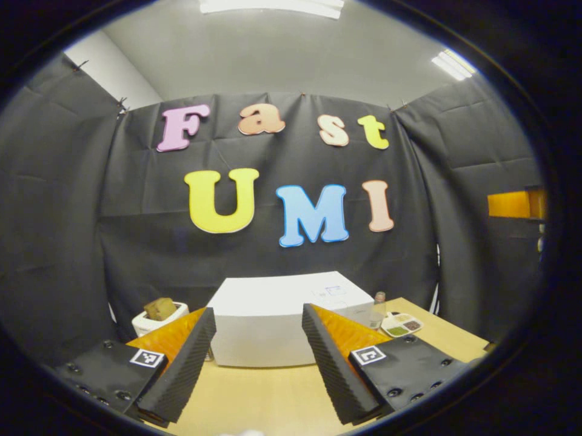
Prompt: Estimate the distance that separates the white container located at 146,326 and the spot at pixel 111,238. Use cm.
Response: approx 57.1 cm

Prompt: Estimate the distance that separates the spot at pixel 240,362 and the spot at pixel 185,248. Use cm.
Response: approx 59.9 cm

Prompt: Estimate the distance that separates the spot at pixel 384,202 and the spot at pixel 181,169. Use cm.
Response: approx 114.5 cm

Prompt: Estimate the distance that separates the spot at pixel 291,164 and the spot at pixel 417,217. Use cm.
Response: approx 88.4 cm

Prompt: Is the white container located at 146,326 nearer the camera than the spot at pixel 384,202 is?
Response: yes

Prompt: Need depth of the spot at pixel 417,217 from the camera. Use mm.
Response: Roughly 1069 mm.

